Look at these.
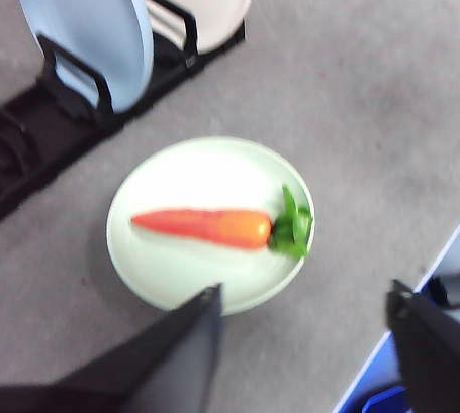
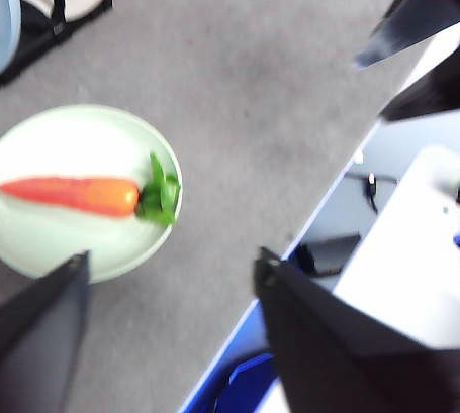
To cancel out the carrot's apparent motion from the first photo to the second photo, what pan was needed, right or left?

left

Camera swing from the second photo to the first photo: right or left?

left

